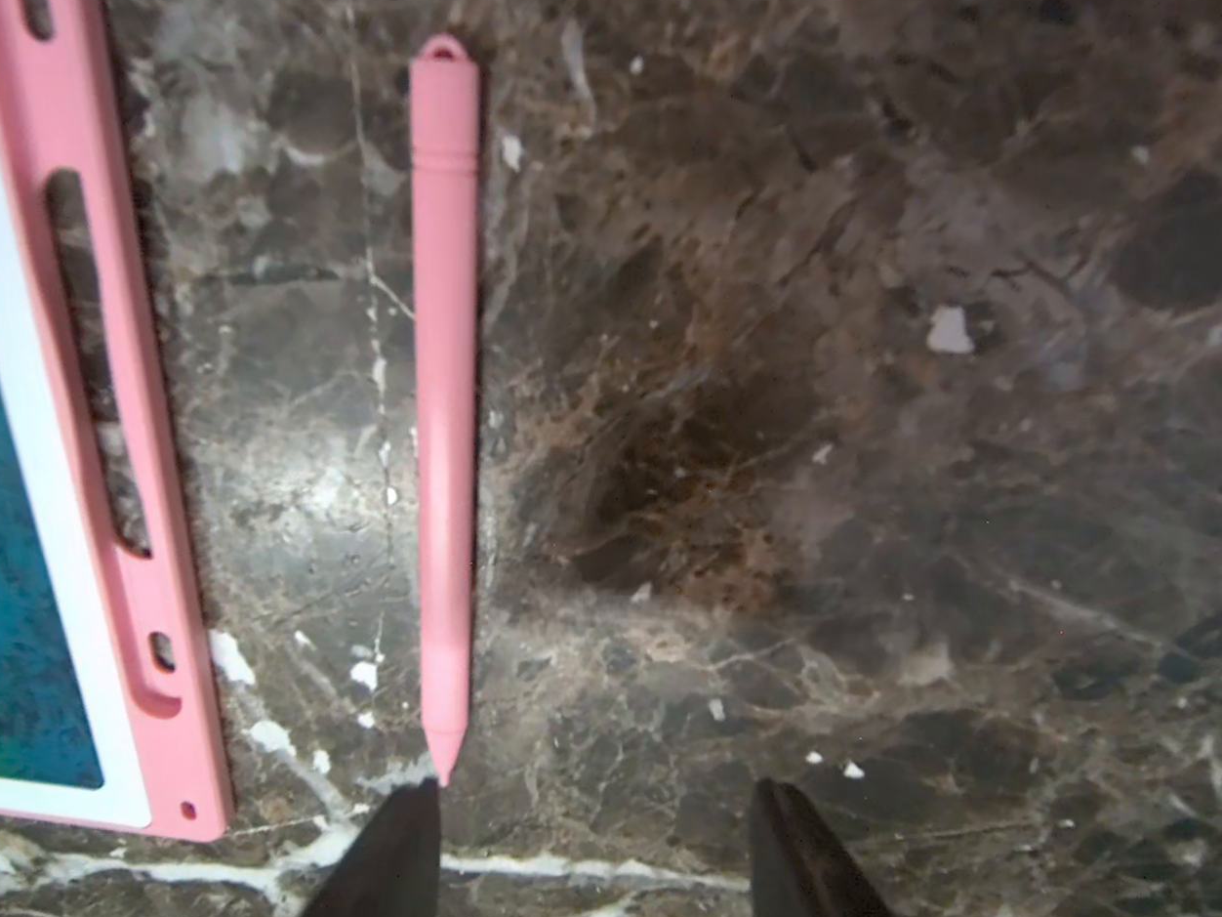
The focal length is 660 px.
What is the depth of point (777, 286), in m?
0.094
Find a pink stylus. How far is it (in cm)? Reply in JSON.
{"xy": [444, 78], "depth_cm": 8.5}
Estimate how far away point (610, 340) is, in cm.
9.9
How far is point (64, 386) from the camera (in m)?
0.104
